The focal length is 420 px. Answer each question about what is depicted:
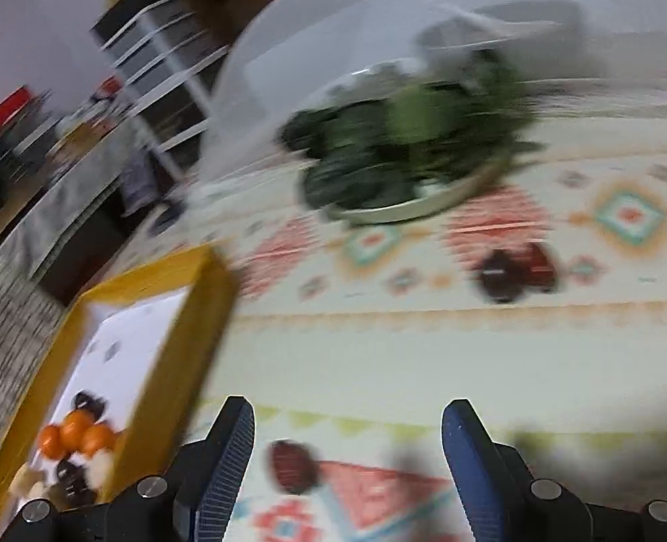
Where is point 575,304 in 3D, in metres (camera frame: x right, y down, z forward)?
(0.127, 0.016, 0.191)

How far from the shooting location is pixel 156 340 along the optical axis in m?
0.351

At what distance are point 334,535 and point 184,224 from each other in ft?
1.513

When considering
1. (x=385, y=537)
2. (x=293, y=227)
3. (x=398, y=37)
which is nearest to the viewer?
(x=385, y=537)

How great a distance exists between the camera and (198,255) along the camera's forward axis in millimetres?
349

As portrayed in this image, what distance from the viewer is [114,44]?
1285mm

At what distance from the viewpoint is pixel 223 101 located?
0.510 metres

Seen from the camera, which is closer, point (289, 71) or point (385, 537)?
point (385, 537)

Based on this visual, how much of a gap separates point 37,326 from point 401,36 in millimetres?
1055

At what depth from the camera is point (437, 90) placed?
295 millimetres

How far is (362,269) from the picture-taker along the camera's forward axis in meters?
0.292

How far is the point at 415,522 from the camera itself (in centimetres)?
15.3

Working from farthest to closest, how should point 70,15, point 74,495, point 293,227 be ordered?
point 70,15, point 293,227, point 74,495

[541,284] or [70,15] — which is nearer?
[541,284]

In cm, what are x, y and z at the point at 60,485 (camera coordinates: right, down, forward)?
(-21.1, 15.9, 23.6)

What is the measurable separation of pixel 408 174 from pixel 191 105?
53.73 inches

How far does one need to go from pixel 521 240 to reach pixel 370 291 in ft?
0.340

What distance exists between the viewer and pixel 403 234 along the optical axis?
0.299 metres

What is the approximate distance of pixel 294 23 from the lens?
45.9 cm

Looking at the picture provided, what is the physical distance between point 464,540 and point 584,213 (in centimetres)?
20.6

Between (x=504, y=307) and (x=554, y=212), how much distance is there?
8.5cm

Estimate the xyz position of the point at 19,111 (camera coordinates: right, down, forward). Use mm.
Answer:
(-1323, -698, 1293)

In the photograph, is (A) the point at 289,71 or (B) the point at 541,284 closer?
(B) the point at 541,284
